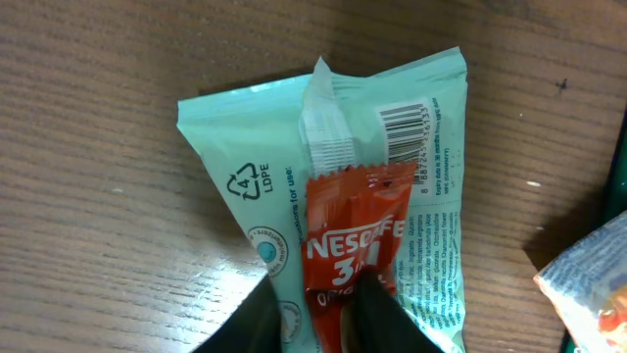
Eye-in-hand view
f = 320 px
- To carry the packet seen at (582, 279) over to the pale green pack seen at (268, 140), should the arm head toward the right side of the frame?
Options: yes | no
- no
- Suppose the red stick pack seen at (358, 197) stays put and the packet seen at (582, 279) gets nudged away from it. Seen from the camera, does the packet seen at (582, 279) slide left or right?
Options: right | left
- right
